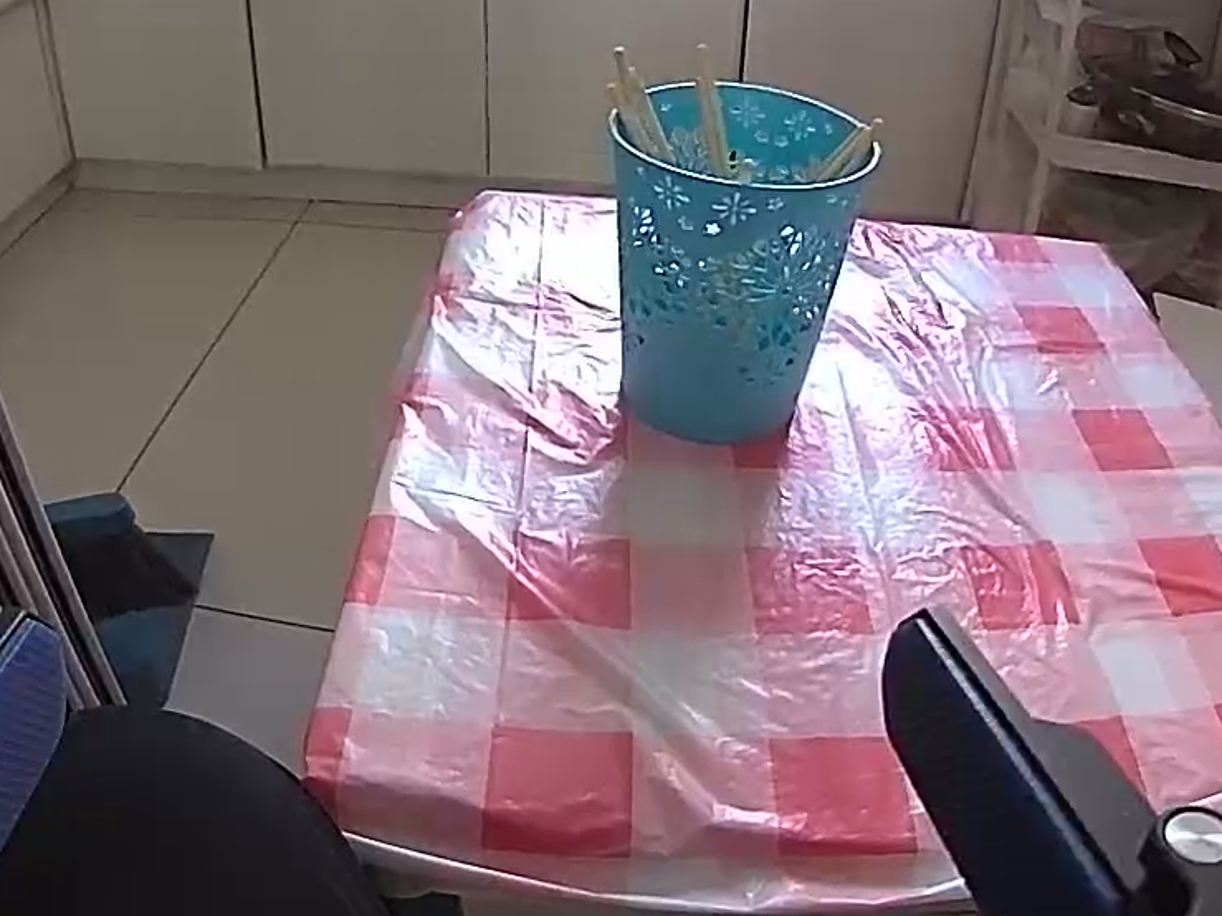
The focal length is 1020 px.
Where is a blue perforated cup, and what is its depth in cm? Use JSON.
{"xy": [735, 257], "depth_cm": 45.3}
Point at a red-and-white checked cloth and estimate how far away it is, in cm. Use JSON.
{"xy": [859, 579], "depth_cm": 43.9}
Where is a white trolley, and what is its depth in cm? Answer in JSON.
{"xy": [1136, 83], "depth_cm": 107.2}
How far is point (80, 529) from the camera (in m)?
0.75
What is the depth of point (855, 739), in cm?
36.2
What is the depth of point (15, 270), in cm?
151.5
